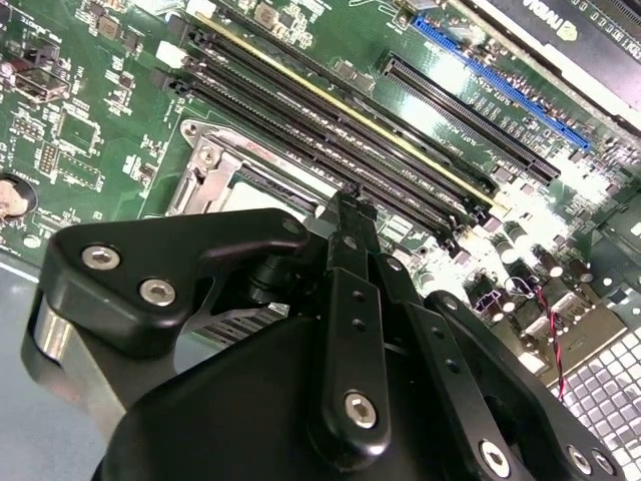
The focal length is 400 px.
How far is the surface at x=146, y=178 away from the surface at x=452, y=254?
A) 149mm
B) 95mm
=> A)
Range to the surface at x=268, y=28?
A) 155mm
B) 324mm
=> A)
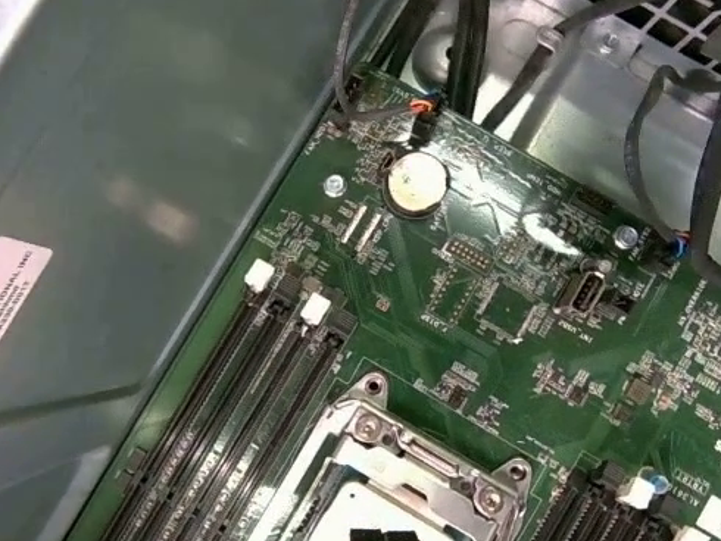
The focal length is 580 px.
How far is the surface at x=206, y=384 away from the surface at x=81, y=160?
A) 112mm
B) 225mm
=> A)
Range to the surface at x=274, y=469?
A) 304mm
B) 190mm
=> B)
